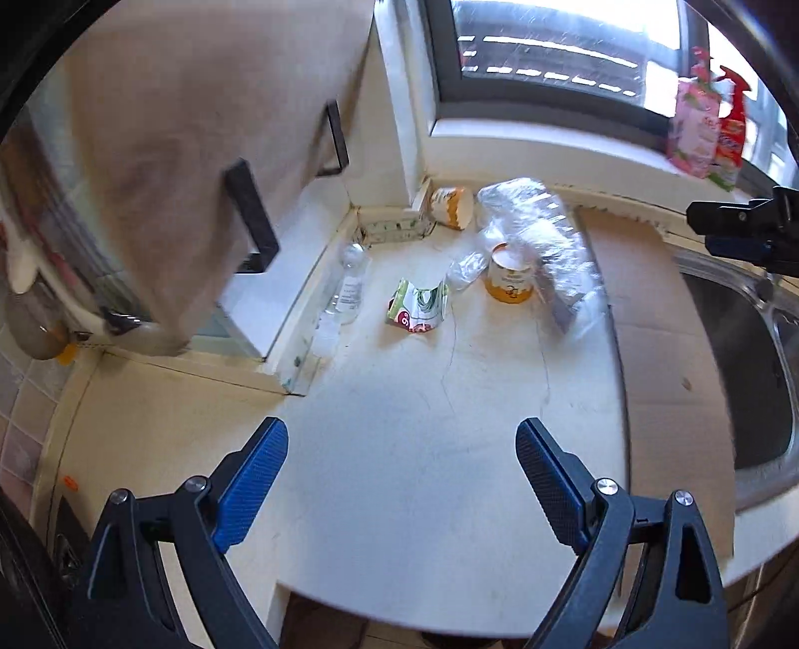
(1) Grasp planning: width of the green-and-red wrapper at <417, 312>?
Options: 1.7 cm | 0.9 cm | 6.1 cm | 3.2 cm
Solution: 6.1 cm
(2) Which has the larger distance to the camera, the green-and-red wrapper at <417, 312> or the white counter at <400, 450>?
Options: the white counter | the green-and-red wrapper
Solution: the green-and-red wrapper
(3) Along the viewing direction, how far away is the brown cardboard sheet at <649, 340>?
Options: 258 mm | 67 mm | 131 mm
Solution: 258 mm
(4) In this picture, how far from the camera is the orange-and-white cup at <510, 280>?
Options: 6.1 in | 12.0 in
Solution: 12.0 in
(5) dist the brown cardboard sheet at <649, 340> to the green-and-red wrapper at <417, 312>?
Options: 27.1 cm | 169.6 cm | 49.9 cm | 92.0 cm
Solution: 27.1 cm
